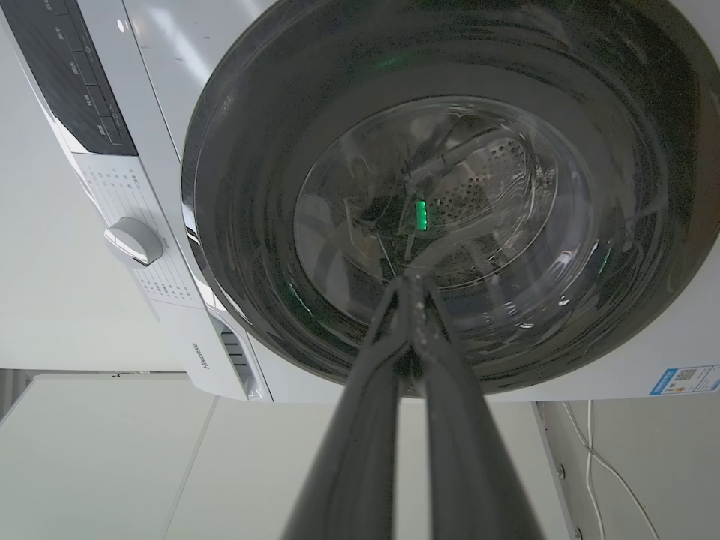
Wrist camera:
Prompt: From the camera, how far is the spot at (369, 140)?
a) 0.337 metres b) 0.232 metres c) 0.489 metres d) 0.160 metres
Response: a) 0.337 metres

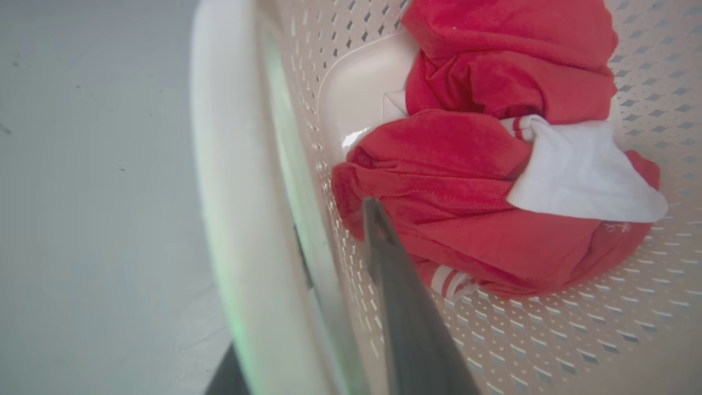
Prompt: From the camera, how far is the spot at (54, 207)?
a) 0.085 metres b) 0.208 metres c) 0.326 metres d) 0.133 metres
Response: b) 0.208 metres

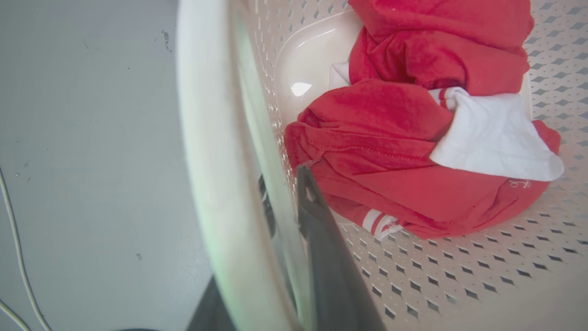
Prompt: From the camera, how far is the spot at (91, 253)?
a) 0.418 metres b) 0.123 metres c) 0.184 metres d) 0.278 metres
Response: a) 0.418 metres

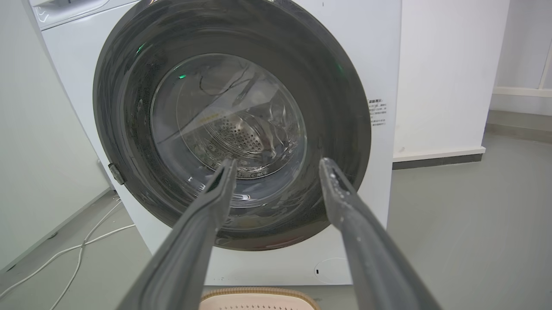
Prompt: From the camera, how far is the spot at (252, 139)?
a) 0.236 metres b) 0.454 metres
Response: b) 0.454 metres

